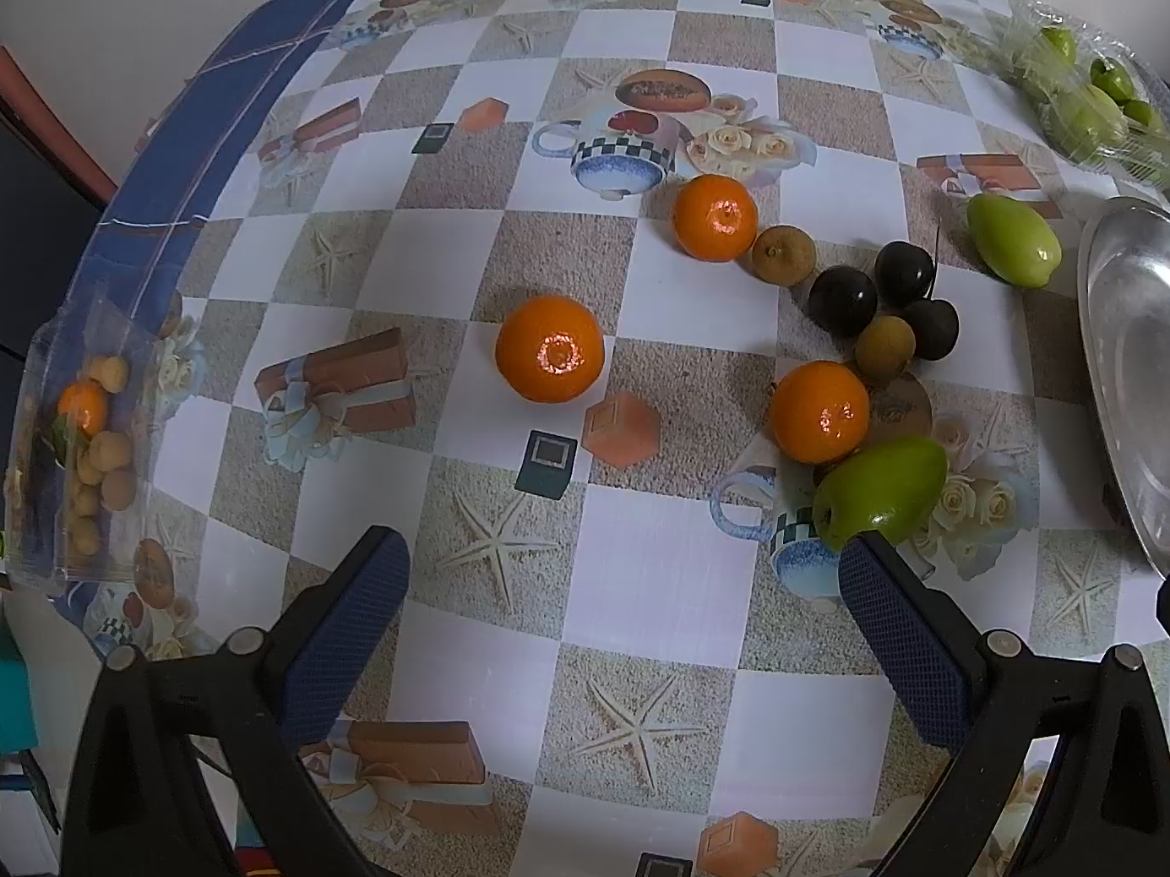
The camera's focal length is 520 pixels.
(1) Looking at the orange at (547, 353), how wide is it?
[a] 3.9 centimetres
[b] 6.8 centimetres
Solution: a
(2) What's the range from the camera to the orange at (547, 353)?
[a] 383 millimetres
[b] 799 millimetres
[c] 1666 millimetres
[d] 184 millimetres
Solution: d
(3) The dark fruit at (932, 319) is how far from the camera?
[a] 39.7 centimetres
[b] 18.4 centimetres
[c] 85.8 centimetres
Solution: b
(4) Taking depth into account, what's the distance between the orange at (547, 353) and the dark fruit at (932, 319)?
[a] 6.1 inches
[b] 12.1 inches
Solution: a
